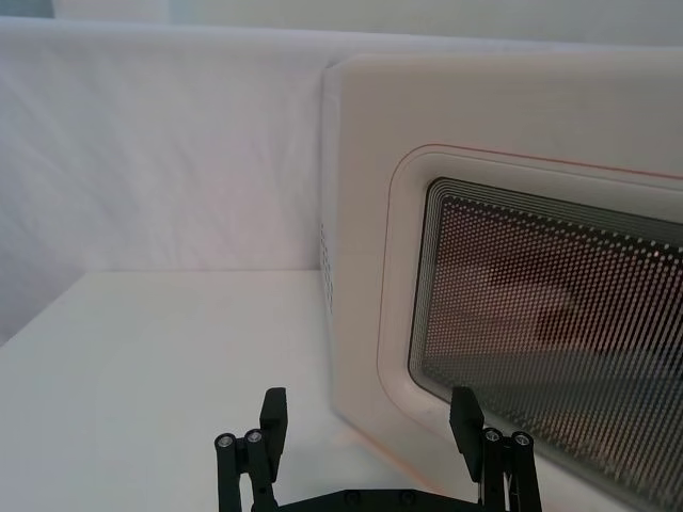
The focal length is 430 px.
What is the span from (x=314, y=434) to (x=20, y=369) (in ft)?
0.894

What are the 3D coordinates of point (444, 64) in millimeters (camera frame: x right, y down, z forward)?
(44, -84, 185)

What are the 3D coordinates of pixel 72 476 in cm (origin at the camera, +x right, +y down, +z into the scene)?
(-17.7, 14.3, 27.2)

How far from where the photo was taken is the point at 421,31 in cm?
58.8

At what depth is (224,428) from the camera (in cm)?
31.4

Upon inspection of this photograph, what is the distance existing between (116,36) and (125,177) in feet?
0.513

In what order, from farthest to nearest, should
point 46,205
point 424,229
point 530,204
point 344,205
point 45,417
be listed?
1. point 46,205
2. point 45,417
3. point 344,205
4. point 424,229
5. point 530,204

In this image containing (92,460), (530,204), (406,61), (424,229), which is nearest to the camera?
(530,204)

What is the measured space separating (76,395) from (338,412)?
0.215 meters

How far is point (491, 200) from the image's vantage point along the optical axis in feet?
0.627

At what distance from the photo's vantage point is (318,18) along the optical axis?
0.569 metres

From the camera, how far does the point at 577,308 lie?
0.581 ft

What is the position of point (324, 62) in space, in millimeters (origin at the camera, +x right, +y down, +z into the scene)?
(-23, -222, 482)

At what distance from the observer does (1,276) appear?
555 mm

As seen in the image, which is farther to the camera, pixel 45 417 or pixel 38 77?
pixel 38 77

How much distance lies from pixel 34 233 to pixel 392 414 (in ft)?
1.705

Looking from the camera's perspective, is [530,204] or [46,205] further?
[46,205]

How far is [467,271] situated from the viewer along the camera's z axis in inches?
8.26

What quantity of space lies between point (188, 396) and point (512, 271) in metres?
0.277

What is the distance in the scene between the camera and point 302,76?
1.592 feet

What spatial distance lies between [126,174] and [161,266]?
127 millimetres

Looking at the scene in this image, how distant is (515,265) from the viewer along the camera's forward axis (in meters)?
0.191

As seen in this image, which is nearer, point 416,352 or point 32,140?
point 416,352
